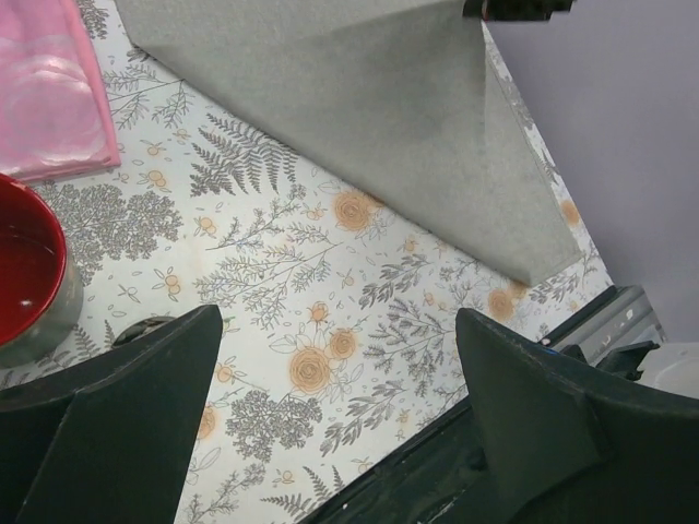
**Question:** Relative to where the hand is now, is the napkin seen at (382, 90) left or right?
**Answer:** right

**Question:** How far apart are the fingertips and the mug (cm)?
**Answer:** 27 centimetres

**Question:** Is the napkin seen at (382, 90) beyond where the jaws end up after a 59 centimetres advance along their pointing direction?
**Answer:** no

